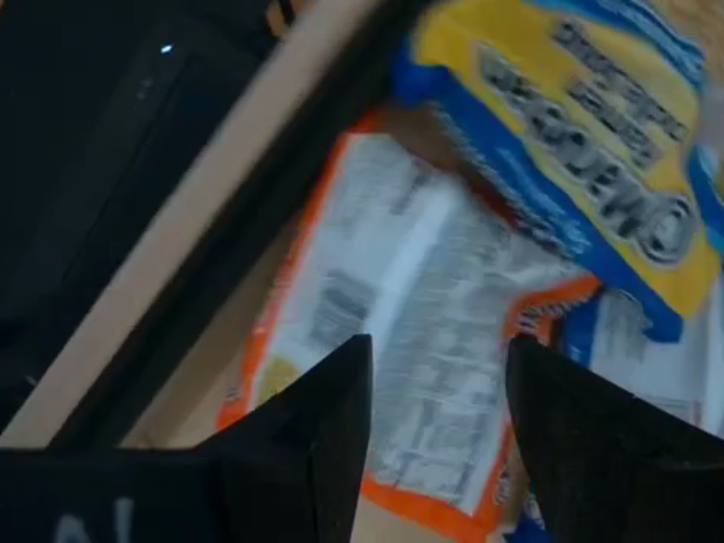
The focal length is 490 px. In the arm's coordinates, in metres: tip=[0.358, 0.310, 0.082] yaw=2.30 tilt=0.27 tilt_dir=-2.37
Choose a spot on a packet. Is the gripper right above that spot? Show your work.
Packet: at (430, 362)
Where the gripper would land: (438, 328)
Error right in the picture ≈ -0.002 m
Error up in the picture ≈ -0.011 m
Picture right, in the arm's axes = (cos(yaw), sin(yaw)) = (cos(2.30), sin(2.30)) = (-0.666, 0.746)
Picture up, in the arm's axes = (-sin(yaw), cos(yaw)) = (-0.746, -0.666)
Move = error right × picture right + error up × picture up = -0.002 × (-0.666, 0.746) + (-0.011) × (-0.746, -0.666) = (0.010, 0.006) m
Target = tip + move = (0.358, 0.310) + (0.010, 0.006) = (0.368, 0.316) m
Length of the move = √(0.010² + 0.006²) = 0.012 m
Lined up (within 0.02 m)? 0.012 < 0.02, so yes
